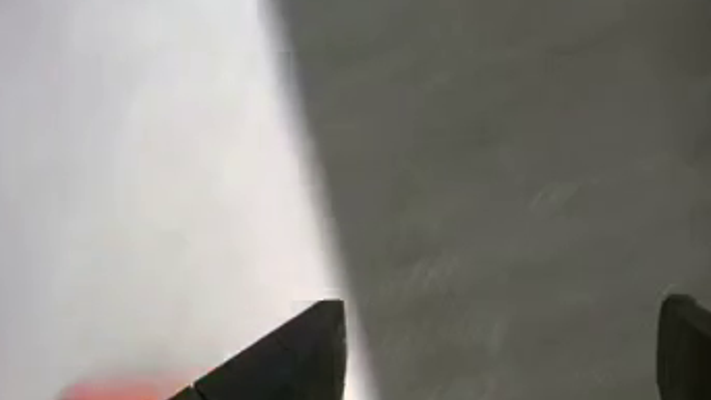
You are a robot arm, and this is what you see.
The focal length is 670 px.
The distance from the camera to the spot at pixel (515,222) is 31.3 centimeters.
From where the picture was taken, the spot at pixel (5,301) is about 40.7 centimeters away.
Out of the spot at pixel (96,191) and the spot at pixel (510,106), the one further from the camera is the spot at pixel (96,191).
The distance between the camera and the spot at pixel (328,3) comes out to 37.5 centimeters.
Relative to the camera, the spot at pixel (243,220) sits at a depth of 36.5 centimeters.
The range from the camera to the spot at pixel (539,396) is 29.3 centimeters.
